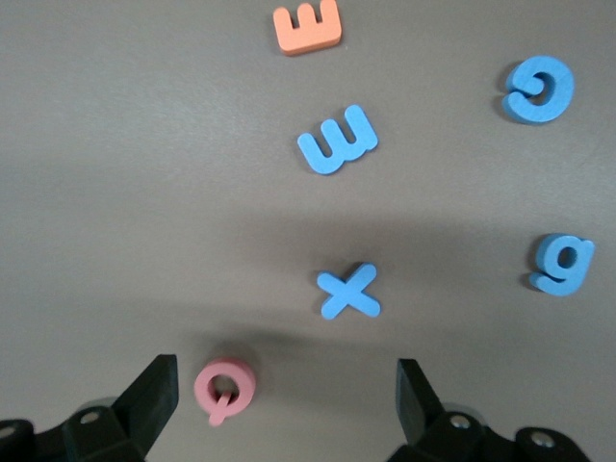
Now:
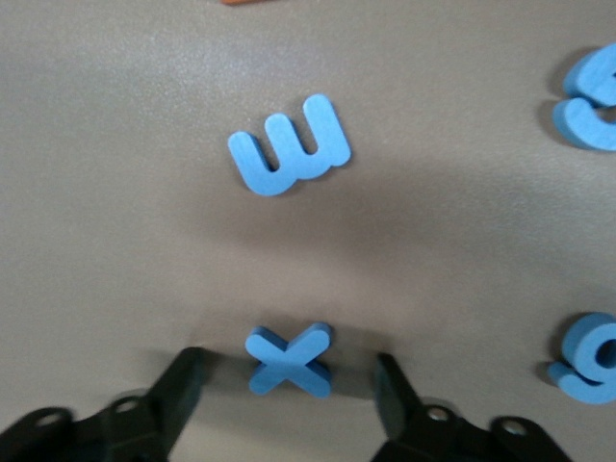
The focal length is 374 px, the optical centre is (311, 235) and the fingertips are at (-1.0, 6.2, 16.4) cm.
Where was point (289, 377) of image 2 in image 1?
[350, 303]
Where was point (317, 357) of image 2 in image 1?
[368, 286]
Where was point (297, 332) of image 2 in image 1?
[352, 270]
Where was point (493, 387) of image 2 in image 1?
[493, 297]
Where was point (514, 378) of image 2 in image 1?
[507, 288]
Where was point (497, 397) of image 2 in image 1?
[497, 304]
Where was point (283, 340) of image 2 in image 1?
[342, 277]
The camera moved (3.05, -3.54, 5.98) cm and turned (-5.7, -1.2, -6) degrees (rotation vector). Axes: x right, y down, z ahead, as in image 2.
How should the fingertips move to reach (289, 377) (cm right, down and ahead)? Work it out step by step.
In image 1: (350, 303)
Lens distortion: small
Corrected for the turn = (350, 303) rotated by (5.7, 1.2, 6) degrees = (352, 269)
Parallax in y = 269 − 377 = -108 px
Pixels from centre = 269 − 235 = 34 px
Depth = (focal length × move down − pixels from centre × move ahead) ÷ parallax = (374 × (-3.54) − 34 × 5.98) ÷ (-108) = (-1323.96 − 203.32) ÷ (-108) = -1527.28 ÷ (-108) = 14.1 cm
Right of the camera = (x − centre x) × depth ÷ focal length = (289 − 311) × 14.1 ÷ 374 = -0.8 cm
Down from the camera = (y − centre y) × depth ÷ focal length = (377 − 235) × 14.1 ÷ 374 = 5.4 cm
From the fingertips = (right, down, depth) − fingertips = (-0.8, 5.4, 14.1) − (-1.0, 6.2, 16.4) = (0.2, -0.8, -2.3) cm
Between the fingers? maybe
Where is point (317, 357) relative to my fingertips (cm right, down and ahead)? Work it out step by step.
In image 1: (368, 286)
Lens distortion: small
Corrected for the turn = (368, 286) rotated by (5.7, 1.2, 6) degrees = (372, 255)
Parallax in y = 255 − 357 = -102 px
Pixels from centre = 255 − 235 = 20 px
Depth = (focal length × move down − pixels from centre × move ahead) ÷ parallax = (374 × (-3.54) − 20 × 5.98) ÷ (-102) = (-1323.96 − 119.6) ÷ (-102) = -1443.56 ÷ (-102) = 14.2 cm
Right of the camera = (x − centre x) × depth ÷ focal length = (317 − 311) × 14.2 ÷ 374 = 0.2 cm
Down from the camera = (y − centre y) × depth ÷ focal length = (357 − 235) × 14.2 ÷ 374 = 4.6 cm
From the fingertips = (right, down, depth) − fingertips = (0.2, 4.6, 14.2) − (-1.0, 6.2, 16.4) = (1.2, -1.6, -2.2) cm
Between the fingers? maybe
